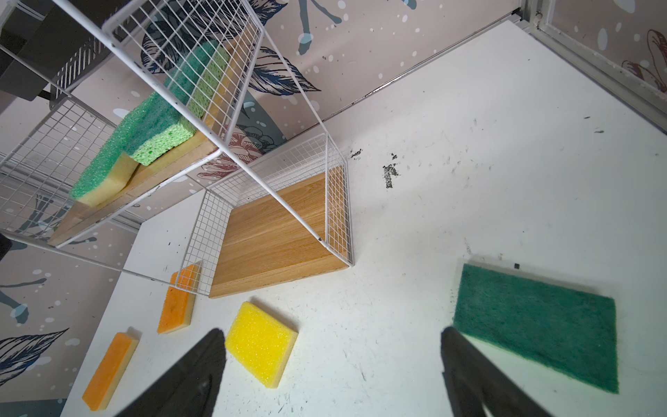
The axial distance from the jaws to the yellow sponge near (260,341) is 0.160 m.
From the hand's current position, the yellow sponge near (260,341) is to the left.
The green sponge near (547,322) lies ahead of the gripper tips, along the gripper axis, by 0.079 m.
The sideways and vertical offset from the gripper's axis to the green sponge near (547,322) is 0.195 m right and 0.095 m down.
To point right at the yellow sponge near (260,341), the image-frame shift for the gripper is down.
